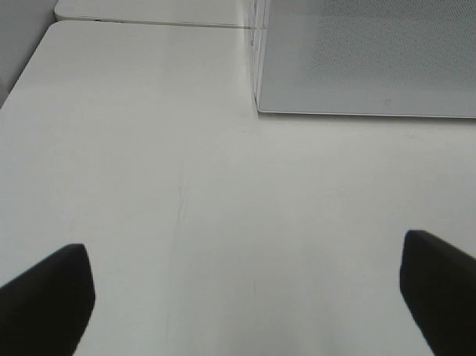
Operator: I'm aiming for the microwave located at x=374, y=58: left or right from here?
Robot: Right.
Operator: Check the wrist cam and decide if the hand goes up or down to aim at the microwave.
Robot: Up.
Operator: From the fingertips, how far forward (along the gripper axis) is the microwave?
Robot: 14.7 in.
